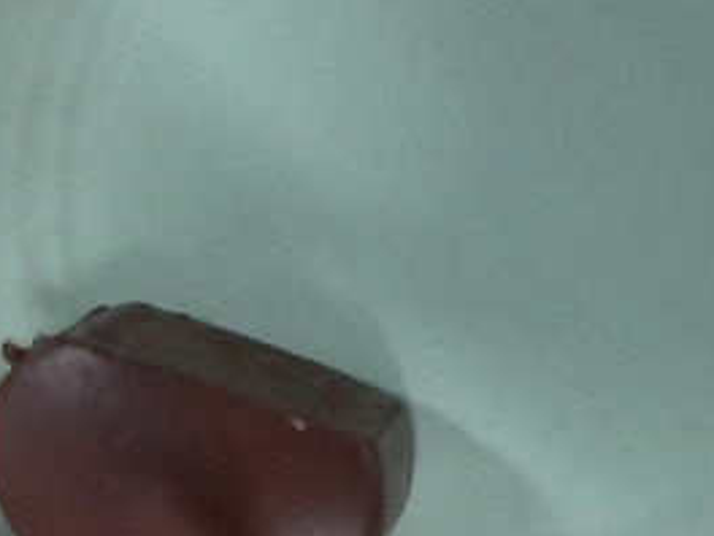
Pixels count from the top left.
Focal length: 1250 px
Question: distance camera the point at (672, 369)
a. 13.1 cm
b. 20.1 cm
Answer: b

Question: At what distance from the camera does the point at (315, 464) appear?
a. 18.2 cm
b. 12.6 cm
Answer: a

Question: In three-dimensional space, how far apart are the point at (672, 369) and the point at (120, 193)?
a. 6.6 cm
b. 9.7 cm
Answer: b

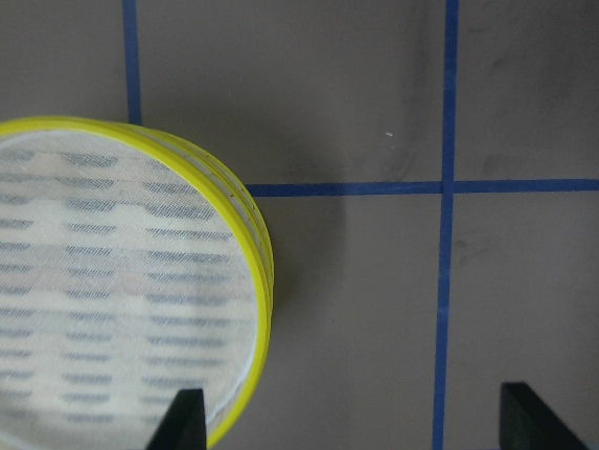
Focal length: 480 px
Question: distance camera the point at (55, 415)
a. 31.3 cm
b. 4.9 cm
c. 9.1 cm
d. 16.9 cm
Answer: a

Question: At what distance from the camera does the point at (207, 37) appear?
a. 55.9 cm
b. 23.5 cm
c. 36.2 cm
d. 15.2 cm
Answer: c

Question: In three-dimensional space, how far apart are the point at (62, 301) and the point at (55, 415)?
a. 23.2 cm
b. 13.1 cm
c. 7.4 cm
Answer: c

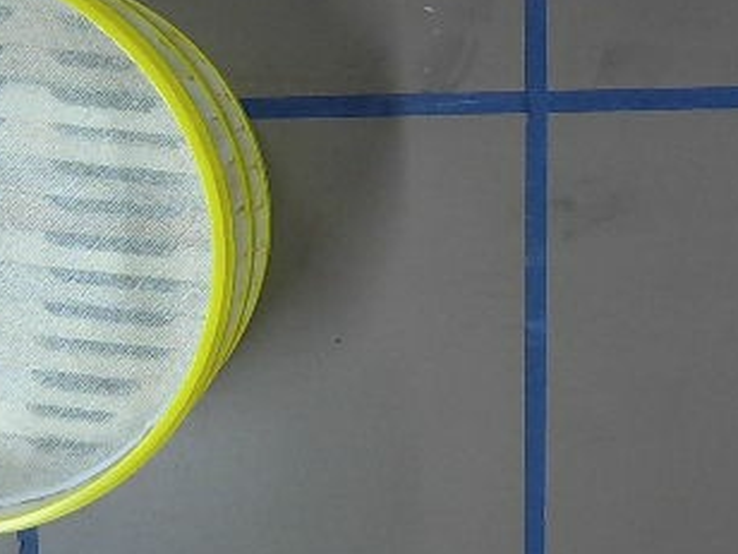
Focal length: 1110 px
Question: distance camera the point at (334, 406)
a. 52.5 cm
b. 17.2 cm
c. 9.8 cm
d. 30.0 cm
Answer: a

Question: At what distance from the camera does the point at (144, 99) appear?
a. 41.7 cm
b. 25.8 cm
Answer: a

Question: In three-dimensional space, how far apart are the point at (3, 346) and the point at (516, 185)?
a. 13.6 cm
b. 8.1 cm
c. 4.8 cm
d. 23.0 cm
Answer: d

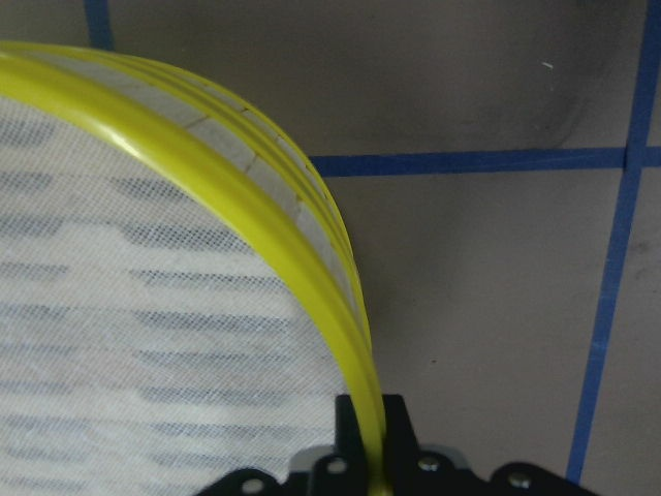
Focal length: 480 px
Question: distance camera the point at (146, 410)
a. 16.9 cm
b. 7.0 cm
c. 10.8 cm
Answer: a

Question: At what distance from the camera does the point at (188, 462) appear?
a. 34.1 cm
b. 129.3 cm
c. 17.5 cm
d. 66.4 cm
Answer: c

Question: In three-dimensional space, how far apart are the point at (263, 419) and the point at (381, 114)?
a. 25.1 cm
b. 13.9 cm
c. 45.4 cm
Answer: b

